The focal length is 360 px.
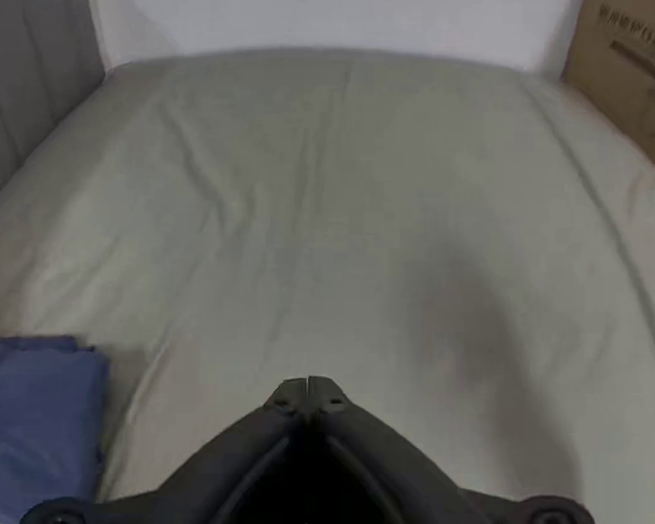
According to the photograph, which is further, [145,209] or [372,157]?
[372,157]

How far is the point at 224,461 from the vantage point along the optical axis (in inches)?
2.69

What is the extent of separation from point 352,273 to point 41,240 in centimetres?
41.7

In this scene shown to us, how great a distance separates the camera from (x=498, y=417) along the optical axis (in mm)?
284

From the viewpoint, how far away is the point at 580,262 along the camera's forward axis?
40.9 cm

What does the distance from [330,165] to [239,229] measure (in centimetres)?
17.7

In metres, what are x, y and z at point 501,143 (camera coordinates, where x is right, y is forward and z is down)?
(0.329, 0.592, -0.215)

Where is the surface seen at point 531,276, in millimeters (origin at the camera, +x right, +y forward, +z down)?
(249, 391, 21)

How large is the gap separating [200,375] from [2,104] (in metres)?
0.642

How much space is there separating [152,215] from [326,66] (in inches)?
23.81

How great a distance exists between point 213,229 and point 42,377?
25.6 cm

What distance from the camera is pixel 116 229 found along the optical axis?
1.317 ft

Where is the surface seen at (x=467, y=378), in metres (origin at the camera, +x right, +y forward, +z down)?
(0.131, 0.308, 0.110)

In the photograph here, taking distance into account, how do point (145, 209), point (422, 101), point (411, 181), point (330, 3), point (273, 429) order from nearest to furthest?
point (273, 429)
point (145, 209)
point (411, 181)
point (422, 101)
point (330, 3)

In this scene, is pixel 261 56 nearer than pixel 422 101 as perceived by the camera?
No

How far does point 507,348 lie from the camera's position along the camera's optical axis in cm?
32.9

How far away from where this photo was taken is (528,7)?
800 mm

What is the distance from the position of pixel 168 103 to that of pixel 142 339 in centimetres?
53.8

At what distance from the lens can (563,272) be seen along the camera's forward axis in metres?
0.397

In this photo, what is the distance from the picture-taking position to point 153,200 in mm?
438

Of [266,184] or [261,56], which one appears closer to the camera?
[266,184]

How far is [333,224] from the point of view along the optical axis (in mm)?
426

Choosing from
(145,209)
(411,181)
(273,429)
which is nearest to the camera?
(273,429)
